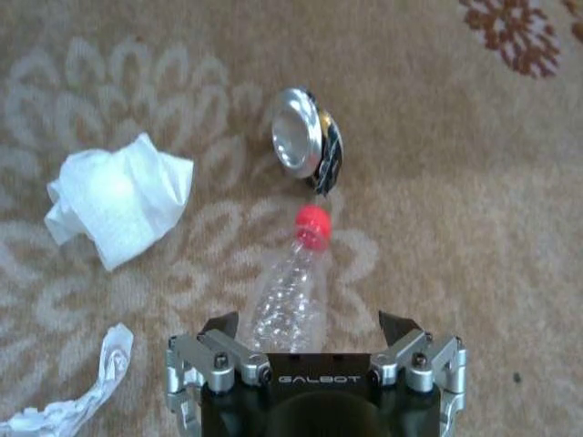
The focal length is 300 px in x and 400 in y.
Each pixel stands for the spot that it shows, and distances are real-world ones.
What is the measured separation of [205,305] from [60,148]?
0.169 meters

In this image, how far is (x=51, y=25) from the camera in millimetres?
299

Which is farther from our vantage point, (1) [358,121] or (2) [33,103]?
(1) [358,121]

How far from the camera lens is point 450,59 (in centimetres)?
43.4

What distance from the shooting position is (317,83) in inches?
14.04

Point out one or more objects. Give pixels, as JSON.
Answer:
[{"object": "clear bottle", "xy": [293, 289]}]

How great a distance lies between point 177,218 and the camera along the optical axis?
0.795ft

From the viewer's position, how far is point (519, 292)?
12.69 inches

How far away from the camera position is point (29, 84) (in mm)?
273

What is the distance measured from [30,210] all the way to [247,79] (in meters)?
0.221

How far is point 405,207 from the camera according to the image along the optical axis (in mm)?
325

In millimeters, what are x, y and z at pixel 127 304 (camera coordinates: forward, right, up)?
(230, -131, -49)

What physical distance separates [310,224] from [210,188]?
9.8 cm

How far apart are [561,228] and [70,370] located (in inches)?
20.91

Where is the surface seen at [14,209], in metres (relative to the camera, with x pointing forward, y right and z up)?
(0.235, -0.226, 0.008)

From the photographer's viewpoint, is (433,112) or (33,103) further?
(433,112)

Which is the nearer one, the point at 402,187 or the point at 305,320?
the point at 305,320

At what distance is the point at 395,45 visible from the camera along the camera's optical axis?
41.5cm
